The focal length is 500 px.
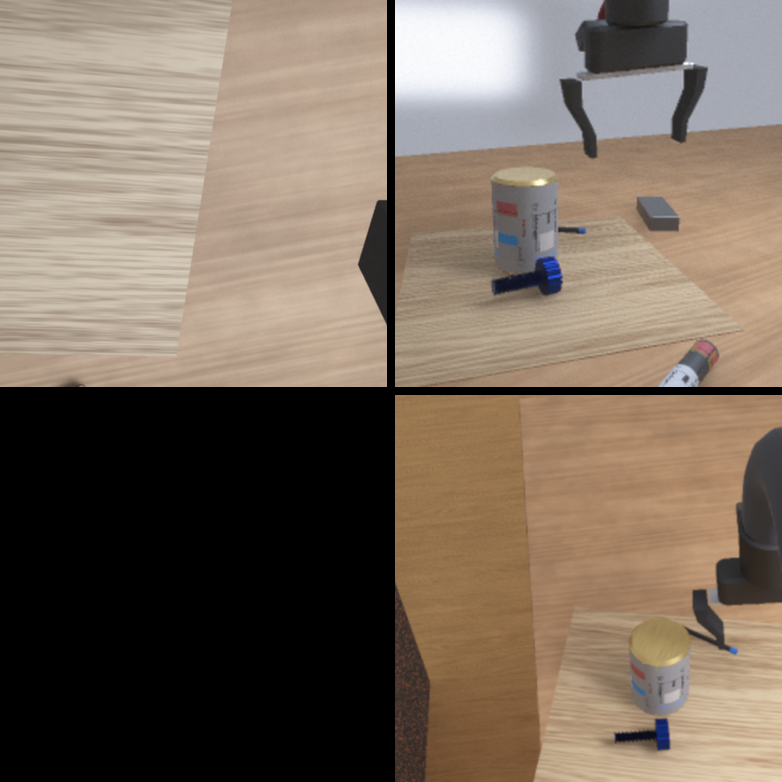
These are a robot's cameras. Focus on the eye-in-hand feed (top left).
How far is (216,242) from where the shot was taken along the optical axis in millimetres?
300

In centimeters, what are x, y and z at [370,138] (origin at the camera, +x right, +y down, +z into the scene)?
(9.8, -3.1, 28.4)

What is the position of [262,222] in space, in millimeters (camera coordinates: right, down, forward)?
(41, 18, 298)

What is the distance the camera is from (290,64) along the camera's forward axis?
258 mm

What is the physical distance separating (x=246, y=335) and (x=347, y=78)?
0.177 m

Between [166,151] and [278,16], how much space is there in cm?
8.8

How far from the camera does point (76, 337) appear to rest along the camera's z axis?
315 millimetres

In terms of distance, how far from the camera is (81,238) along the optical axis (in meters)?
0.284

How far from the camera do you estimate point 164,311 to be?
31.5 centimetres

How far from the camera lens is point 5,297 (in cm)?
29.4

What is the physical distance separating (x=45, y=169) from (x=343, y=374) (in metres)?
0.257

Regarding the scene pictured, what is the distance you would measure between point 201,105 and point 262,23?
5.0 centimetres

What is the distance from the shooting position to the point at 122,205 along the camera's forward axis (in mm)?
278

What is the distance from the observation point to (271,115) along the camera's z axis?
269 millimetres

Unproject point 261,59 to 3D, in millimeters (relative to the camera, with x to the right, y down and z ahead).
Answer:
(34, -68, 255)

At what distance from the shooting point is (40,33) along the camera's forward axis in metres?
0.232
